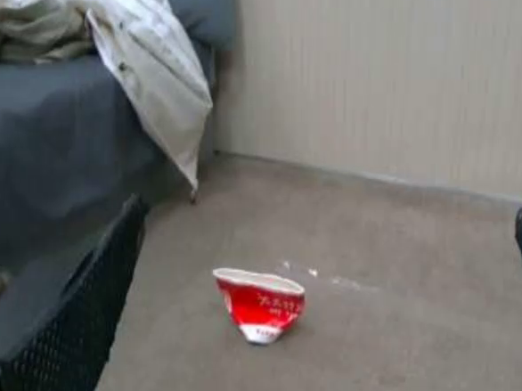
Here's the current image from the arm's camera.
Query: Check the length of the crushed red-and-white cup near (264,303). [centimetres] Tell me briefly.
Result: I make the crushed red-and-white cup near (264,303) about 12.7 cm.
Query: What distance separates the crushed red-and-white cup near (264,303) from the camera (centimetres)? Tell me briefly.
Result: I'd estimate 72.5 cm.
